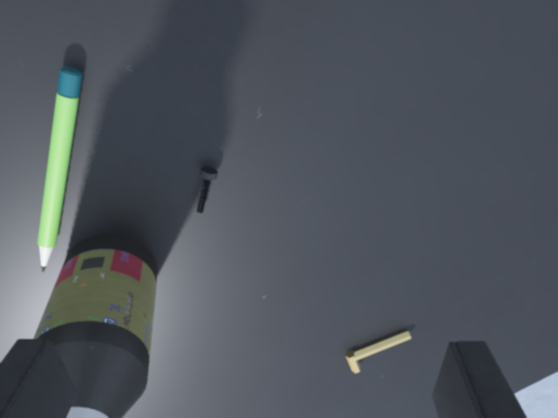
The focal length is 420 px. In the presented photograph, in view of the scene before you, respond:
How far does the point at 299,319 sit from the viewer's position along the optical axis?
309 mm

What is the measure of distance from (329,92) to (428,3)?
0.212 feet

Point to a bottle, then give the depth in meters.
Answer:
(104, 322), 0.188 meters

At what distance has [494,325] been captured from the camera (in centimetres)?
35.8

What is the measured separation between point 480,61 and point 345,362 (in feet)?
0.805

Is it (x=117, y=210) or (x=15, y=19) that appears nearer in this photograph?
(x=15, y=19)

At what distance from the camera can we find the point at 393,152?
0.823 feet

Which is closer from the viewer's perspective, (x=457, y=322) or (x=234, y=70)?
(x=234, y=70)

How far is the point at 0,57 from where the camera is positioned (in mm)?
187

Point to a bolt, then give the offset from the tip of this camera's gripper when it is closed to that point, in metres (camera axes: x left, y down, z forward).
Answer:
(207,178), offset (0.032, -0.055, 0.127)

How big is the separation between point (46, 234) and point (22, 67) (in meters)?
0.087

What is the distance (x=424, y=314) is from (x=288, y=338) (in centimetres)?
11.1

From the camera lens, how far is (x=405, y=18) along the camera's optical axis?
21.1 cm

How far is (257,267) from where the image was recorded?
27.7 centimetres

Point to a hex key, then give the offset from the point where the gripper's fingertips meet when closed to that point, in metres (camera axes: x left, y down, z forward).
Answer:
(375,348), offset (-0.084, 0.074, 0.235)

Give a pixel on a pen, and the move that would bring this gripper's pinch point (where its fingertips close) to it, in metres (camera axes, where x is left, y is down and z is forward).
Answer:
(58,159), offset (0.102, -0.062, 0.107)

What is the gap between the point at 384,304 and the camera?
12.53 inches

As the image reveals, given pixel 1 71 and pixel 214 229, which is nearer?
pixel 1 71

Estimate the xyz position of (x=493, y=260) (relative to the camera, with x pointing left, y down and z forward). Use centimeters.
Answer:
(-16.2, 3.9, 31.6)

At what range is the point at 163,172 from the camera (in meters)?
0.230

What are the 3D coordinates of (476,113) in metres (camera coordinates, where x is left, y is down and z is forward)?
(-0.117, -0.057, 0.247)
